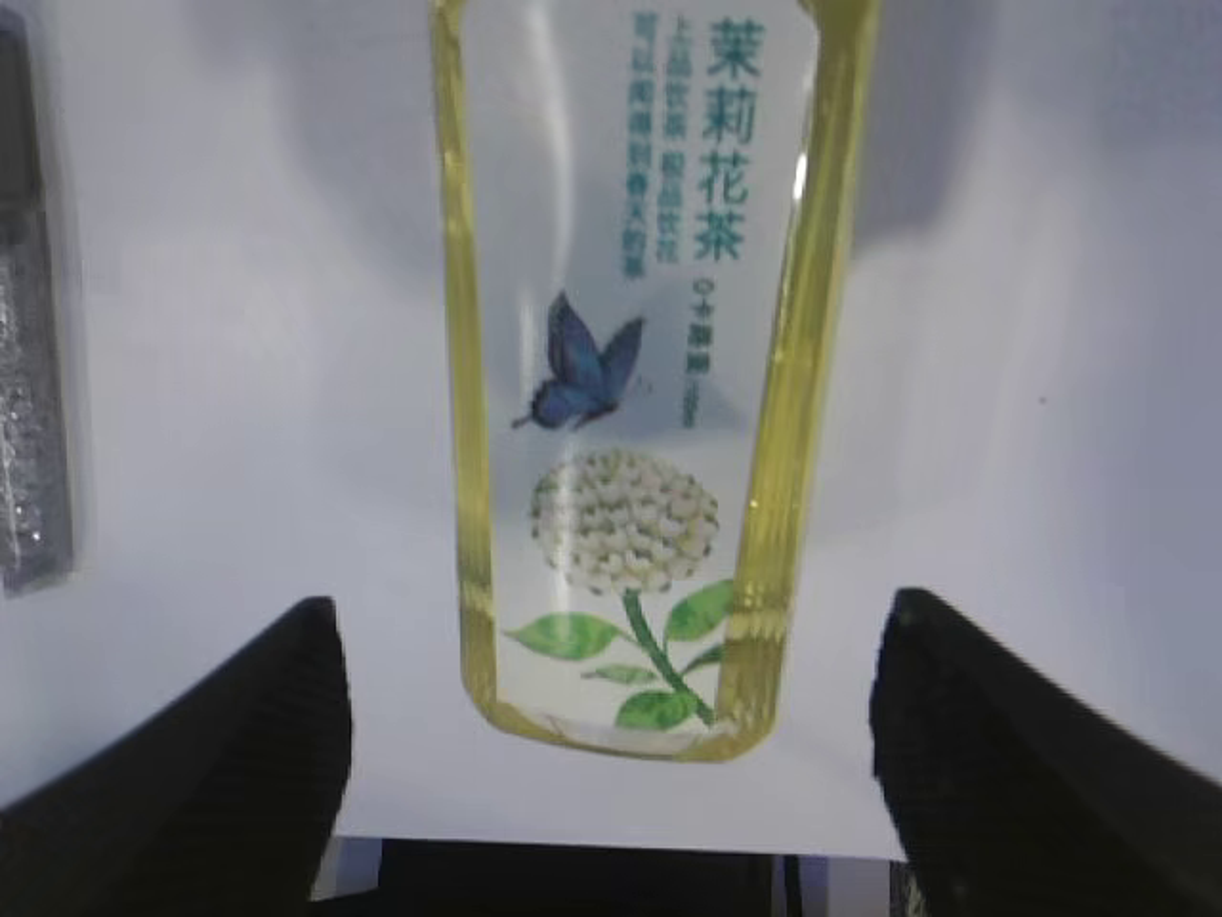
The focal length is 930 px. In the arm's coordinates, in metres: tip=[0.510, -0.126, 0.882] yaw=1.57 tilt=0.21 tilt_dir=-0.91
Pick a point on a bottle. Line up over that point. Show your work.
Bottle: at (629, 365)
Going straight down, the gripper lands at: (626, 519)
Gap right in the image: about 0.000 m
Gap up in the image: about 0.025 m
Image right, in the arm's axes = (cos(yaw), sin(yaw)) = (cos(1.57), sin(1.57)) = (0.001, 1.000)
Image up, in the arm's axes = (-sin(yaw), cos(yaw)) = (-1.000, 0.001)
Move = gap right * image right + gap up * image up = 0.000 * (0.001, 1.000) + 0.025 * (-1.000, 0.001) = (-0.025, 0.000) m
New position = tip + move = (0.510, -0.126) + (-0.025, 0.000) = (0.485, -0.126) m
Distance to move = sqrt((-0.025)^2 + 0.000^2) = 0.025 m
Lined up before moving (within 0.02 m)? 0.025 >= 0.02, so no
